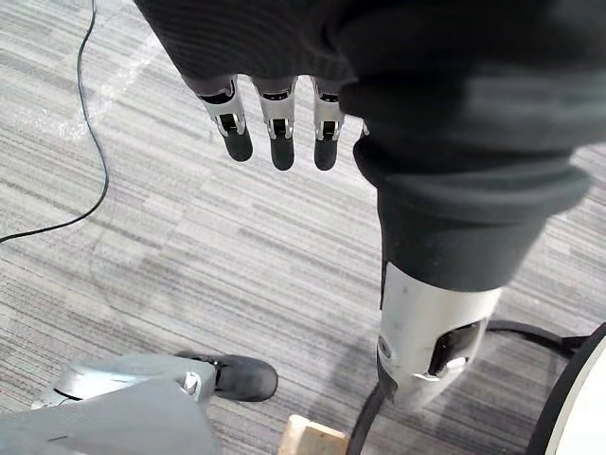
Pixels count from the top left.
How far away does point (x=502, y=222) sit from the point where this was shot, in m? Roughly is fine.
0.06

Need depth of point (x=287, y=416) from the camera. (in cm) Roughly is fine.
49

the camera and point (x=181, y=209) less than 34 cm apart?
no

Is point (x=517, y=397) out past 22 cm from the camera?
yes

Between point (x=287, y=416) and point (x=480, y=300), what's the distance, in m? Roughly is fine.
0.52

